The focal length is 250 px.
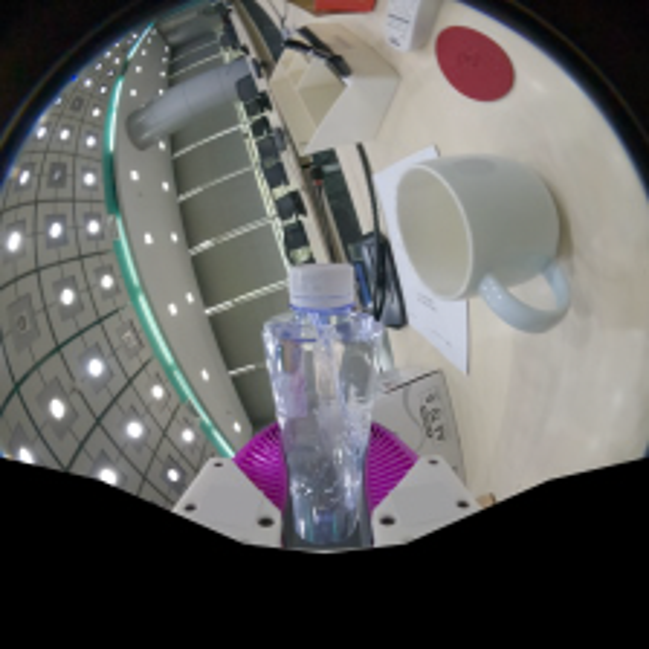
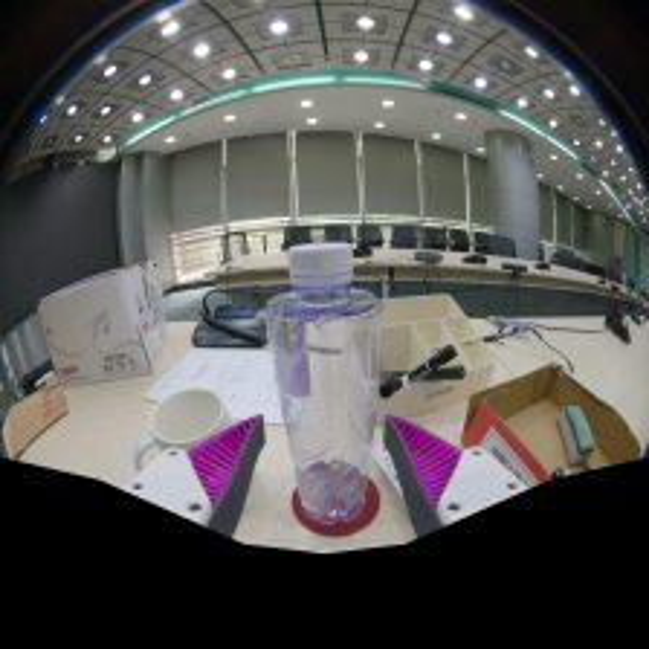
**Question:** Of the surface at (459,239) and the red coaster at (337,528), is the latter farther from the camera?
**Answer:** no

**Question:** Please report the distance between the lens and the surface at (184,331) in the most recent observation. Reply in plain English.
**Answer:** Roughly 2.0 ft from the viewpoint.

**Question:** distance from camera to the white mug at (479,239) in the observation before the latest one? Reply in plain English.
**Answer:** Close to 0.4 ft.

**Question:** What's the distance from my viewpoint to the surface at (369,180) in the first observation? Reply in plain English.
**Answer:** It's about 1.3 ft away.

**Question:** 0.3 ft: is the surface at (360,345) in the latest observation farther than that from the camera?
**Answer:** yes

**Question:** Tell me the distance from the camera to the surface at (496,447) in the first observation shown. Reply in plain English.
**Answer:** It's roughly 0.9 ft from the lens.

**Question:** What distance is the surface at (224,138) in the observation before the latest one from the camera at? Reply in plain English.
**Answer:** Close to 14.0 ft.

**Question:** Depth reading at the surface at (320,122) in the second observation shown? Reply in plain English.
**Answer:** About 11.5 ft from the camera.

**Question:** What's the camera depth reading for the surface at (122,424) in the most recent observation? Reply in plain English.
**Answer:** Roughly 0.9 ft from the viewpoint.

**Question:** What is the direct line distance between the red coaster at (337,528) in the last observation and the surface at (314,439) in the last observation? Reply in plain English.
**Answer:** About 0.4 ft.

